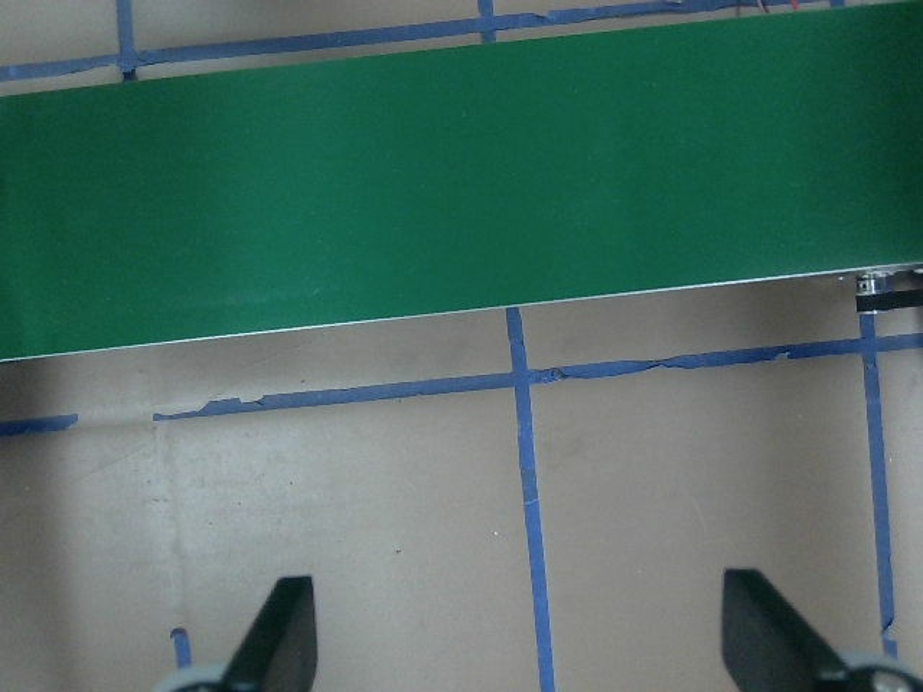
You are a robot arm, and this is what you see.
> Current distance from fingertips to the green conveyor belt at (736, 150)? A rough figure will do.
Distance from the claw tips to the green conveyor belt at (736, 150) is estimated at 12 inches.
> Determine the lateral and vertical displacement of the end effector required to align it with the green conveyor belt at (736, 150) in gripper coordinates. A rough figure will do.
The in-plane displacement from the gripper axis to the green conveyor belt at (736, 150) amounts to 6 inches right and 6 inches up.
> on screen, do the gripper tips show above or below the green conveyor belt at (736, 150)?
In the image, the gripper tips are below the green conveyor belt at (736, 150).
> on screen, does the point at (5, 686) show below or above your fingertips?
The point at (5, 686) appears below the fingertips in the 2D image.
